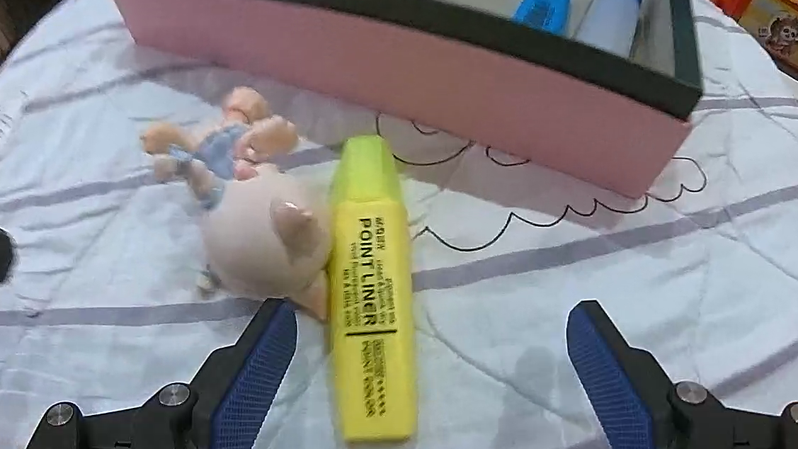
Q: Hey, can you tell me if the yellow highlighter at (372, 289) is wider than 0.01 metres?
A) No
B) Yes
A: B) Yes
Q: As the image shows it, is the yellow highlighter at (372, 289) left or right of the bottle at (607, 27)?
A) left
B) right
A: A) left
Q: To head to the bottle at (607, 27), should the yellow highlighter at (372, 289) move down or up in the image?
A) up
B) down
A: A) up
